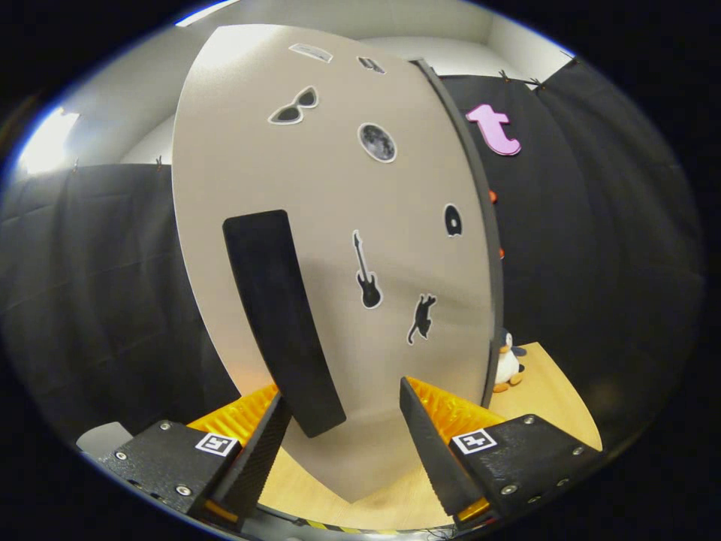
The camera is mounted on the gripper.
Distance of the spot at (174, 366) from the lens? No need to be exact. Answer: 79 cm
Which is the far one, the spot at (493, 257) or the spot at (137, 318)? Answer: the spot at (137, 318)
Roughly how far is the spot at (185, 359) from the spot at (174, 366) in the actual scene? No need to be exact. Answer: 7 cm
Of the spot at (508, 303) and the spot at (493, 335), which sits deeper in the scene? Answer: the spot at (508, 303)
